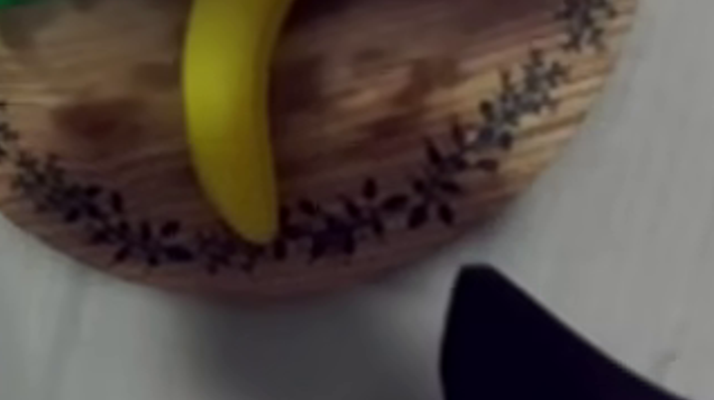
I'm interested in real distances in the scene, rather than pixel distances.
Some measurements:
Input: Calculate the distance from the point at (641, 104) to the point at (97, 320).
Output: 8.7 inches
Input: Give me the direct distance from the point at (645, 234) to the point at (180, 248).
Output: 6.8 inches
Input: the depth at the point at (641, 104)?
Output: 12.2 inches
